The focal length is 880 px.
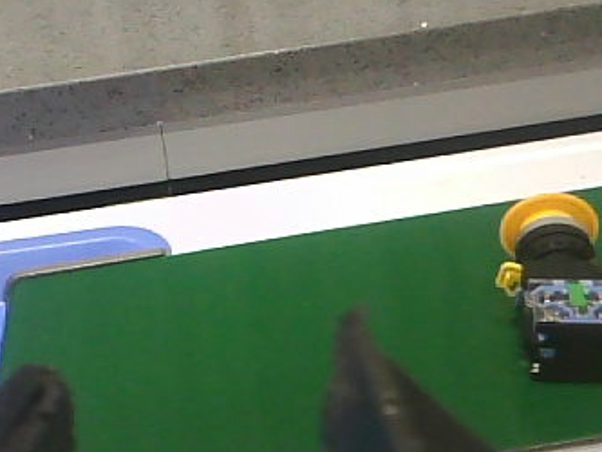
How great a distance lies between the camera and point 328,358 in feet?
1.189

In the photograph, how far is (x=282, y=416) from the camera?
0.338 meters

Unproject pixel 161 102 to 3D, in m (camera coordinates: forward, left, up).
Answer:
(0.573, 0.091, 0.081)

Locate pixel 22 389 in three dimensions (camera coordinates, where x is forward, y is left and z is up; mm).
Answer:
(106, 34, -20)

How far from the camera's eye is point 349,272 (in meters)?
0.412

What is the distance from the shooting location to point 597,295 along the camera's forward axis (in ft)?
1.121

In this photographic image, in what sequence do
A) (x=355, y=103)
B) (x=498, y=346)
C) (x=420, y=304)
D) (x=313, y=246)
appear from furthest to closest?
(x=355, y=103) → (x=313, y=246) → (x=420, y=304) → (x=498, y=346)

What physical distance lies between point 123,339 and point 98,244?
0.447ft

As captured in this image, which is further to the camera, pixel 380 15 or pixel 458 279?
pixel 380 15

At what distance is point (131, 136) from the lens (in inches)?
23.04

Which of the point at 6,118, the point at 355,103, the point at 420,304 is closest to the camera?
the point at 420,304

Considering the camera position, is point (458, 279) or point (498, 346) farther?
point (458, 279)

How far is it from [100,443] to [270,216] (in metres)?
0.268

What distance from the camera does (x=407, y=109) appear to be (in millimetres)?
604

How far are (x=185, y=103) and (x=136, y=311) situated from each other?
8.45 inches

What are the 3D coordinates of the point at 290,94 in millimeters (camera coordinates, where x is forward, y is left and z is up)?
(586, 7, 86)

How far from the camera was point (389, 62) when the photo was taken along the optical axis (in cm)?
58.2

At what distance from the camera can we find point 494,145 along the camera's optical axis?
0.627m

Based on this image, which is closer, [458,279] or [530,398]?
[530,398]

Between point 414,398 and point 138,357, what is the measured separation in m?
0.286

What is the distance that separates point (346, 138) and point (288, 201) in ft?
0.201

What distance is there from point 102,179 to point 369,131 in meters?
0.186

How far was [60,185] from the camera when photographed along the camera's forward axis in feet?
1.961
